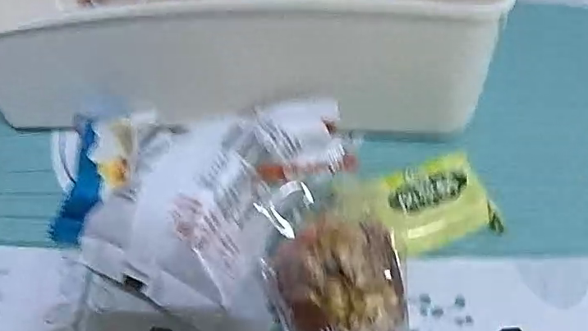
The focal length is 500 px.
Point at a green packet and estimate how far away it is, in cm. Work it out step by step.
Position in the image: (431, 204)
Endpoints: (407, 169), (432, 250)
Size in pixels = sqrt((432 - 407)^2 + (250 - 169)^2) = 85 px
Real size ≈ 3.9 cm
Depth = focal length * real size / size in pixels = 500 * 3.9 / 85 = 22.9 cm
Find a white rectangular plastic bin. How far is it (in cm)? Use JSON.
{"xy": [399, 56], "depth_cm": 21.2}
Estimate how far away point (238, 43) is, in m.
0.212
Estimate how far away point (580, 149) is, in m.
0.253
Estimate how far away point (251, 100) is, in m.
0.244
